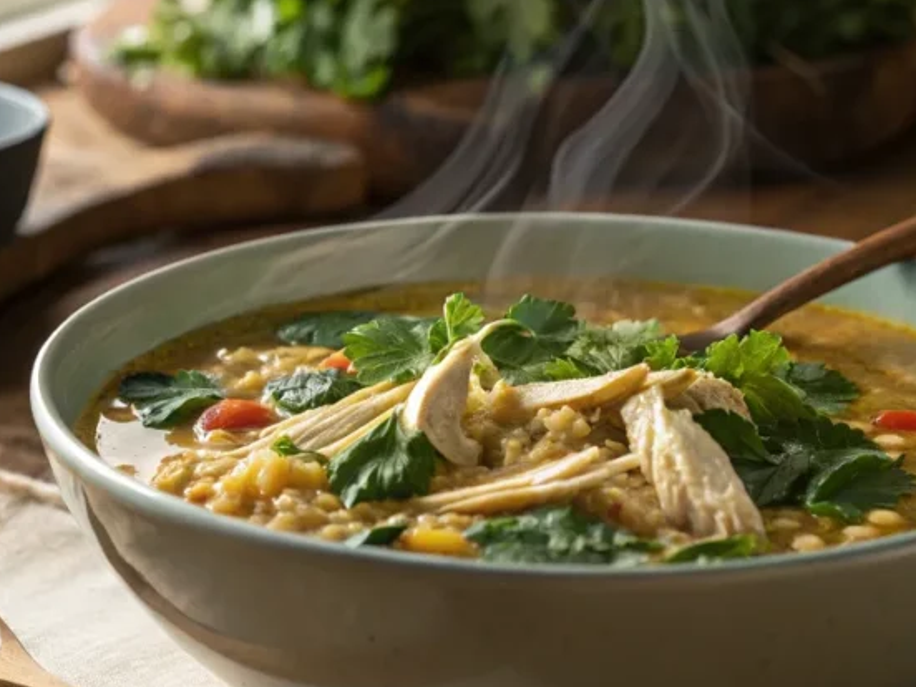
What distance is the chicken piece seen at 533,488 from the camera at?
a) 85.2 cm
b) 55.5 cm
c) 130.7 cm
Answer:
b
Can you measure the teal bowl rim seen at 515,571 to the chicken piece seen at 533,488?
a) 5.2 cm
b) 38.6 cm
c) 19.8 cm
d) 10.2 cm
Answer:
a
Where along the depth axis is the spot at pixel 671,143, counting from the camera?
a) 26.1 cm
b) 13.5 cm
c) 97.1 cm
d) 50.3 cm
Answer:
c
Which is at less depth: the teal bowl rim or the spot at pixel 427,141?
a) the teal bowl rim
b) the spot at pixel 427,141
Answer:
a
The spot at pixel 657,259 closer than 100 cm to the lens?
a) No
b) Yes
Answer:
b
How far back from the lens is the spot at pixel 470,435?
a) 58.8 cm
b) 12.9 cm
c) 27.5 cm
d) 6.0 cm
Answer:
a
